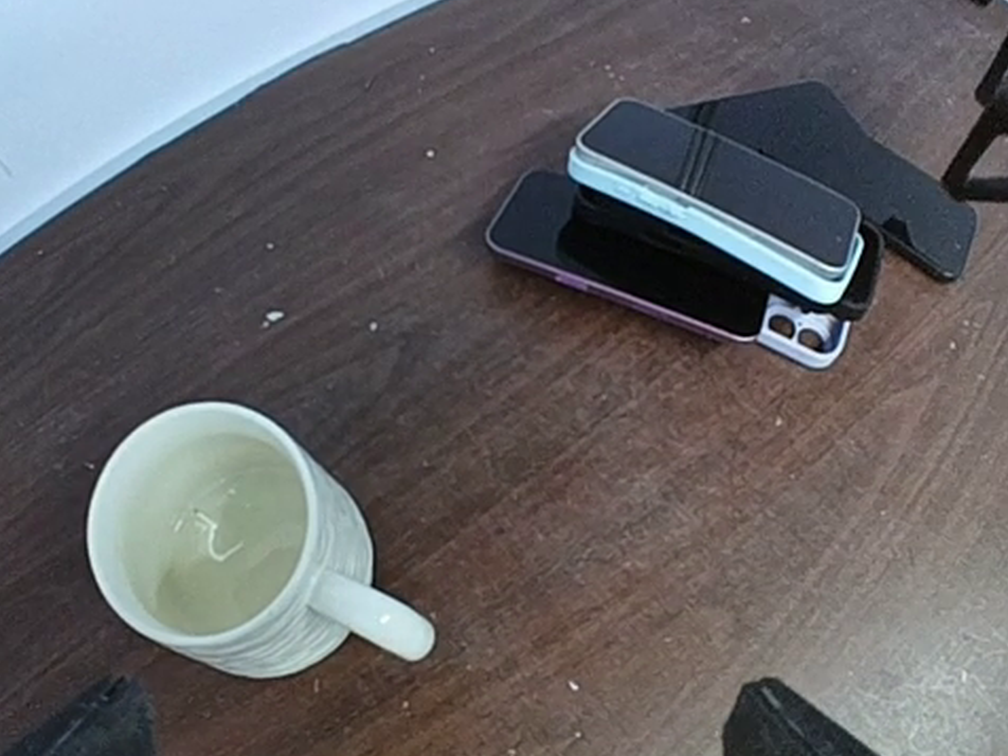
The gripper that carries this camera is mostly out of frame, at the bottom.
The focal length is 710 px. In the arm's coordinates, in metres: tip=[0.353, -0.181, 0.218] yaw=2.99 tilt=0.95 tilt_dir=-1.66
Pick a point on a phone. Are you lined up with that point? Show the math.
Phone: at (642, 157)
Where the gripper would land if it went straight down: (481, 730)
Offset right in the picture ≈ 0.086 m
Offset up in the picture ≈ 0.252 m
Picture right, in the arm's axes = (cos(yaw), sin(yaw)) = (cos(2.99), sin(2.99)) = (-0.989, 0.151)
Picture up, in the arm's axes = (-sin(yaw), cos(yaw)) = (-0.151, -0.989)
Move = offset right × picture right + offset up × picture up = 0.086 × (-0.989, 0.151) + 0.252 × (-0.151, -0.989) = (-0.123, -0.236) m
New position = tip + move = (0.353, -0.181) + (-0.123, -0.236) = (0.230, -0.417) m
Distance to move = √((-0.123)² + (-0.236)²) = 0.266 m
Lined up (within 0.02 m)? 0.266 ≥ 0.02, so no
